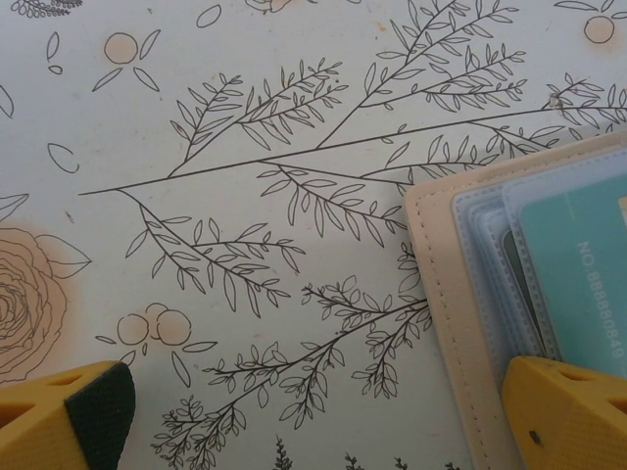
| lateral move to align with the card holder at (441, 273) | Right: 3.2 cm. |
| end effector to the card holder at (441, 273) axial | 1.6 cm. |
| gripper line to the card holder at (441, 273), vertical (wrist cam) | Up: 2.0 cm. |
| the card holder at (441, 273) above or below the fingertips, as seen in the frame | Above. |
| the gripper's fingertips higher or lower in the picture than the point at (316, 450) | Higher. |
